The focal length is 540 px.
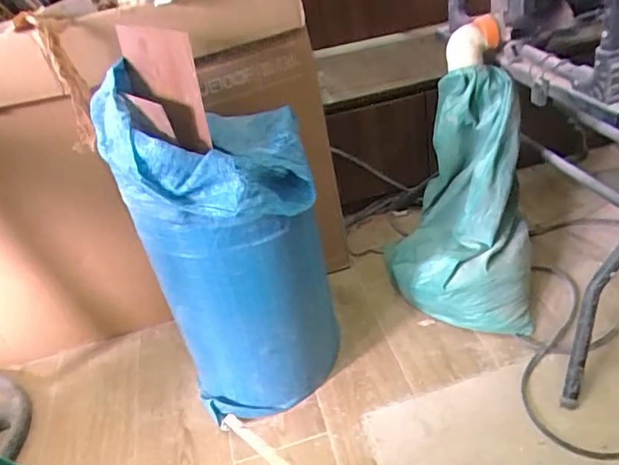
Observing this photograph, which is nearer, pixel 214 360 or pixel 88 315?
pixel 214 360

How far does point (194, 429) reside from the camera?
1206 millimetres

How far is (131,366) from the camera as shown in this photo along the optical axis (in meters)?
1.40

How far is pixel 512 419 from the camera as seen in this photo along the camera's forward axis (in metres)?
1.07

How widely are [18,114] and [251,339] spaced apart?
1.998 feet

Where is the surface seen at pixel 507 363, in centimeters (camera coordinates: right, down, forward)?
(44.9, 29.8, 120.5)

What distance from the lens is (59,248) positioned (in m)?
1.28

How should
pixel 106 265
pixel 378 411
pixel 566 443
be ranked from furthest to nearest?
pixel 106 265 → pixel 378 411 → pixel 566 443

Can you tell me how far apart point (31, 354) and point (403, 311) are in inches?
37.78

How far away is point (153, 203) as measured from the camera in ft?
3.05

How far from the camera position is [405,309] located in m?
1.40

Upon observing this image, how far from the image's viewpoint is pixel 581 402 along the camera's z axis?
108.6 centimetres

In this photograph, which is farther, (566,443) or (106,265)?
(106,265)

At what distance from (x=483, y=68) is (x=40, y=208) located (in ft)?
3.29

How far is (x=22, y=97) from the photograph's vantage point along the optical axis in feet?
3.42

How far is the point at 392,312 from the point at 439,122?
49.7 centimetres

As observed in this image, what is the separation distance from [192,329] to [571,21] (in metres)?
1.14

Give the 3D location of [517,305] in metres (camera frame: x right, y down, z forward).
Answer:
(0.497, 0.175, 1.268)

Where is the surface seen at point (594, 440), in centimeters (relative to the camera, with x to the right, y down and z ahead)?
(55.5, 40.5, 102.1)

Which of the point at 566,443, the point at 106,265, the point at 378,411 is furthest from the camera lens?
the point at 106,265

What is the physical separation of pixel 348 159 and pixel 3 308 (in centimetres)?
98.0

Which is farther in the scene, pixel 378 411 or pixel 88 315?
pixel 88 315

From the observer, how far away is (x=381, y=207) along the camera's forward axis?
5.815 feet
